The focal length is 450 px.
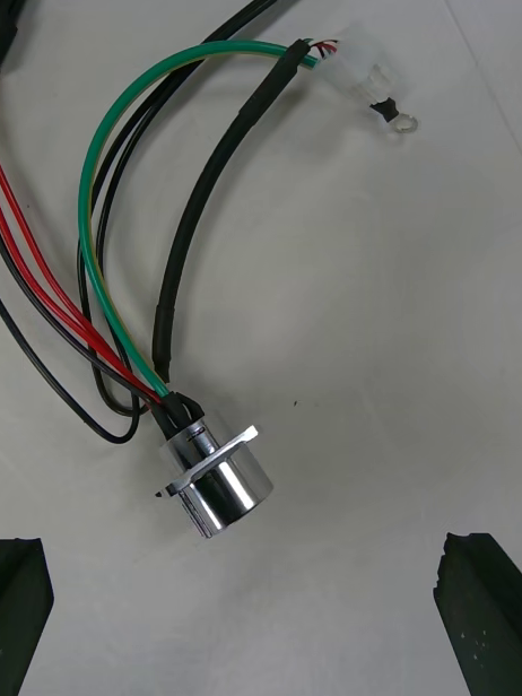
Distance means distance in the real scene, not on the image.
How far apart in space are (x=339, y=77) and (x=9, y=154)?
0.100 metres

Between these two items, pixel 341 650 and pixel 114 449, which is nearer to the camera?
pixel 114 449

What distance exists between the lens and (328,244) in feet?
0.463

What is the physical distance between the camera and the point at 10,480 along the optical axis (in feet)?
0.459

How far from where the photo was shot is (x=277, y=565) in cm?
15.7

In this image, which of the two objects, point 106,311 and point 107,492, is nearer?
point 106,311

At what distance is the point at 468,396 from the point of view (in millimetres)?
155

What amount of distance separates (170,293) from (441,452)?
0.109 metres

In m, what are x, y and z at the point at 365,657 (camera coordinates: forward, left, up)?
(0.169, -0.040, -0.120)

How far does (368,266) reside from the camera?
14.4 cm

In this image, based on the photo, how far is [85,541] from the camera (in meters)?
0.147

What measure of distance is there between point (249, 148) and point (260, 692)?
7.64 inches

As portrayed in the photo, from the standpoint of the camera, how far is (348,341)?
0.147 m

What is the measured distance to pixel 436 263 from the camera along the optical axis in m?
0.146

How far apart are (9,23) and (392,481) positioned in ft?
0.597

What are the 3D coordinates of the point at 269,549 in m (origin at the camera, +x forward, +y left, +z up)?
(0.156, -0.003, -0.072)

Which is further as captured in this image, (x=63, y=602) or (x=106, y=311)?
(x=63, y=602)
